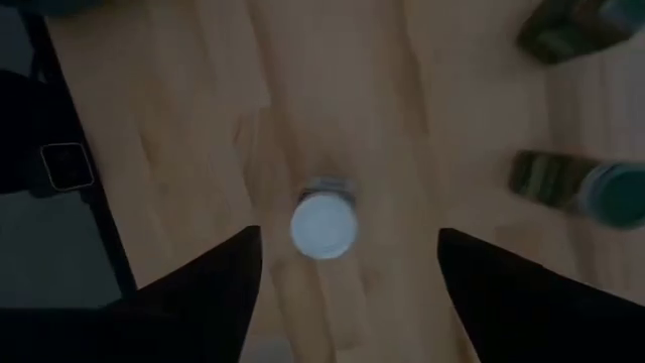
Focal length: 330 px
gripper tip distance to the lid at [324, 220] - 11 cm
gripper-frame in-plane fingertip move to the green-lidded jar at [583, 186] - 16 cm right, 2 cm down
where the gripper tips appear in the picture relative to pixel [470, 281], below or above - above
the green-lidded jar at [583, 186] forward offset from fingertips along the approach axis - 11 cm
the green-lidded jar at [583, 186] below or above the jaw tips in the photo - above
